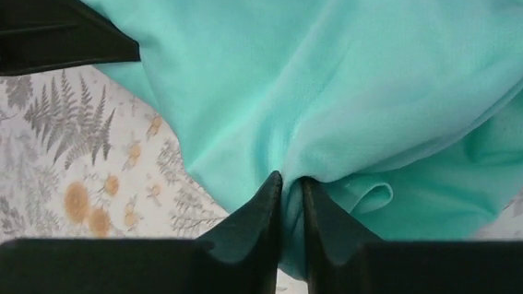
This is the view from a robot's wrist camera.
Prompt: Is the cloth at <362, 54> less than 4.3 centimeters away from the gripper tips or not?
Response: No

